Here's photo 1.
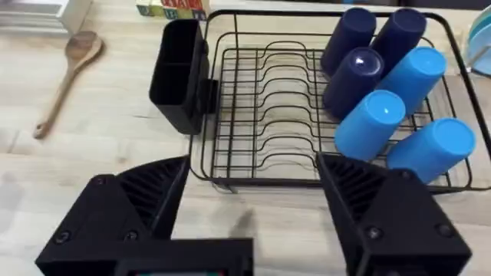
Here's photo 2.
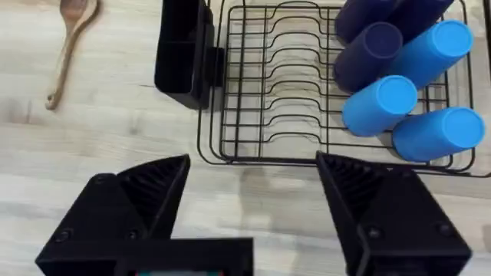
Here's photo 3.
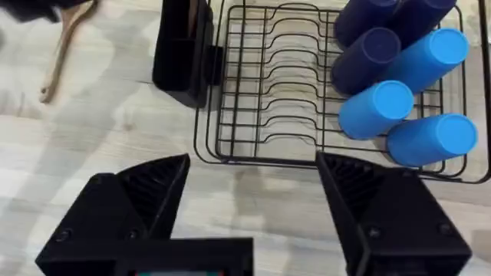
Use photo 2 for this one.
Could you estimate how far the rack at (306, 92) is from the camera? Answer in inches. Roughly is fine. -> around 19 inches
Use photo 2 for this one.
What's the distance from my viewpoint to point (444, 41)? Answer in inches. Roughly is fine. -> around 14 inches
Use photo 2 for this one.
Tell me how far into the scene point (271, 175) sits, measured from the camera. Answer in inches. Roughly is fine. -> around 18 inches
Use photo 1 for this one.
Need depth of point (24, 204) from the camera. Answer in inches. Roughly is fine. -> around 17 inches
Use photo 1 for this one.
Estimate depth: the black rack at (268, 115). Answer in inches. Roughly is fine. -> around 20 inches
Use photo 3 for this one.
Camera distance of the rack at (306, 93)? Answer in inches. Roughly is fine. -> around 19 inches
